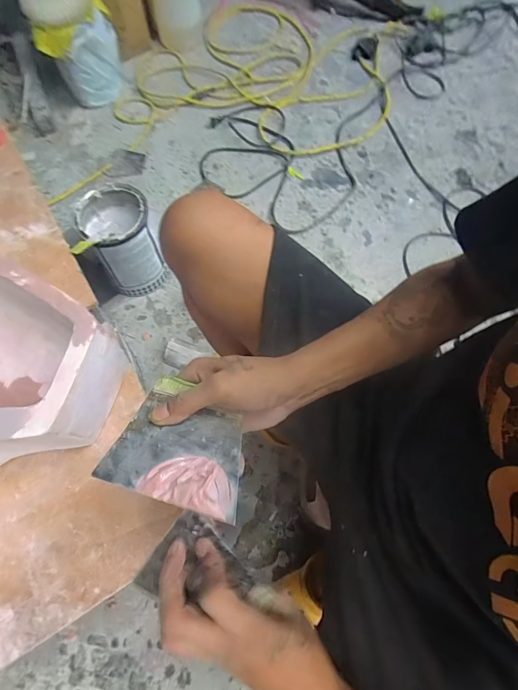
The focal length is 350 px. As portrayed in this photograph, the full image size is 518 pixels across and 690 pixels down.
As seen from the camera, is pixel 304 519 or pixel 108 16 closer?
pixel 304 519

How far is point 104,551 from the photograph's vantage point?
427 millimetres

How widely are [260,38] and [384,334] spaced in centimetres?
135.0

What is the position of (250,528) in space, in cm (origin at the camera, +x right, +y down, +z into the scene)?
(-2.1, 37.2, 68.5)

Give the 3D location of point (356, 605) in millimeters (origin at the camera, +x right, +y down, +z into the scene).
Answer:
(100, 273, 359)

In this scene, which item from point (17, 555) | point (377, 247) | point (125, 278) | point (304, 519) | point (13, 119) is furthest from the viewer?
point (13, 119)

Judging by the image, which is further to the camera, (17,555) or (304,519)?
(304,519)

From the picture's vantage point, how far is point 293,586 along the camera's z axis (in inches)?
23.47

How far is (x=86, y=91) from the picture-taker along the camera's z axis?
1.080 meters

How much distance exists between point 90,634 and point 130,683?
4.36 inches

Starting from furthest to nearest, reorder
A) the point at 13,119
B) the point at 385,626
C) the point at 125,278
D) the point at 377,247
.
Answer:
the point at 13,119
the point at 377,247
the point at 125,278
the point at 385,626

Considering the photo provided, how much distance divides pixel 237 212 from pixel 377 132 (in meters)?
0.885

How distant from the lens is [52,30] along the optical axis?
944 mm

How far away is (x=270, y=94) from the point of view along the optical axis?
3.743 ft

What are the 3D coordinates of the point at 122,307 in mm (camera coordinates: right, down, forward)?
(-349, -93, 871)

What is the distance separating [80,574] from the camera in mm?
417

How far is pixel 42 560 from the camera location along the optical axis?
0.423 metres

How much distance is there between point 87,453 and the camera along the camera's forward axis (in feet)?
1.563

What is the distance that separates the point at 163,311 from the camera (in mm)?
872

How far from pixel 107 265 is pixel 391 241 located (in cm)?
71.1

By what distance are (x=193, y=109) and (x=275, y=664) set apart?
129.4 cm

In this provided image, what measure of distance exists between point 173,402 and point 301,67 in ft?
4.206

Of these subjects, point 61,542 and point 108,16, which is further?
point 108,16
